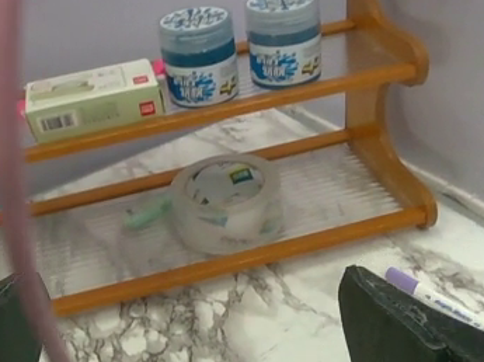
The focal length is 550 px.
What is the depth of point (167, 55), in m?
0.464
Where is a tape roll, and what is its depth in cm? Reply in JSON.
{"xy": [225, 225], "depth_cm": 51.7}
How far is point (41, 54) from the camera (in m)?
0.664
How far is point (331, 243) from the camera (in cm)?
52.3
